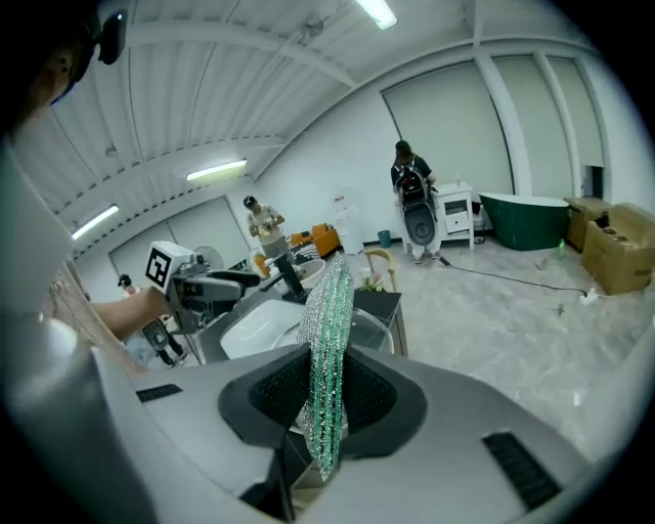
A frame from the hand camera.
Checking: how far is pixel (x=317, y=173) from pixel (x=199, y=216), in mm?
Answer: roughly 3236 millimeters
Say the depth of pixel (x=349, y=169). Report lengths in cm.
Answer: Roughly 257.6 centimeters.
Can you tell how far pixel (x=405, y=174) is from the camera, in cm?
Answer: The camera is 135.9 centimeters from pixel (x=405, y=174).
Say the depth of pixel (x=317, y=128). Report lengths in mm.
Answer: Close to 2411 millimeters.
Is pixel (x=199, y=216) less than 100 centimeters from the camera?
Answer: Nope
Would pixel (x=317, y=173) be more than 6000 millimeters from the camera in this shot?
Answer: Nope
